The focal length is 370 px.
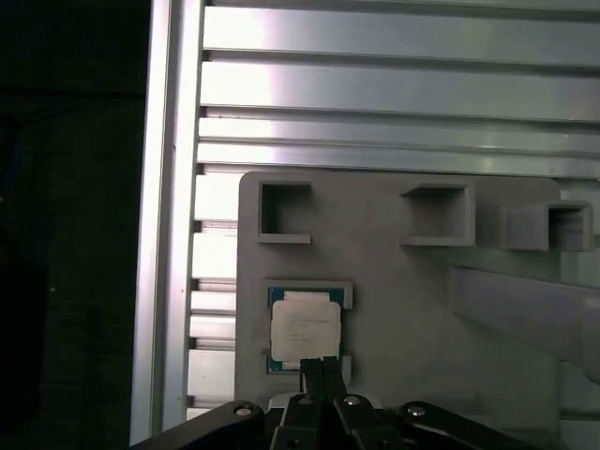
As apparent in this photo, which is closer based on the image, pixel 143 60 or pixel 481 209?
pixel 481 209

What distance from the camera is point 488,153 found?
0.26 metres

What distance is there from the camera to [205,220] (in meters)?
0.26

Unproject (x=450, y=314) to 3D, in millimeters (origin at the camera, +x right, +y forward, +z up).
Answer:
(102, 248, -57)

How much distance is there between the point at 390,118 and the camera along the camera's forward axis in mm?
259

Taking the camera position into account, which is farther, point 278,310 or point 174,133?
point 174,133

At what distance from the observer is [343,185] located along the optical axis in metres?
0.25

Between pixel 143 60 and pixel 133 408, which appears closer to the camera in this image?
pixel 133 408

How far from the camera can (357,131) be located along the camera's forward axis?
258mm

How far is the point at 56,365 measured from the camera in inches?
42.54

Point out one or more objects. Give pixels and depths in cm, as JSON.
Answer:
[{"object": "cpu", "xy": [306, 326], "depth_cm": 23.2}]

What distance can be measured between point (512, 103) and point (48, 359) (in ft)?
4.25

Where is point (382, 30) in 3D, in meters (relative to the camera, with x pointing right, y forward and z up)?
(0.060, 0.259, 0.140)

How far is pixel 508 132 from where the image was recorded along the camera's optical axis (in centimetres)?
25.8

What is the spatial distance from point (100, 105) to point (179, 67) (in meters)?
1.02

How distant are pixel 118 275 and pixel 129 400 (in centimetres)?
36.9

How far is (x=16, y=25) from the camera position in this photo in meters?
1.10

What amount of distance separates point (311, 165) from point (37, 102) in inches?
44.69
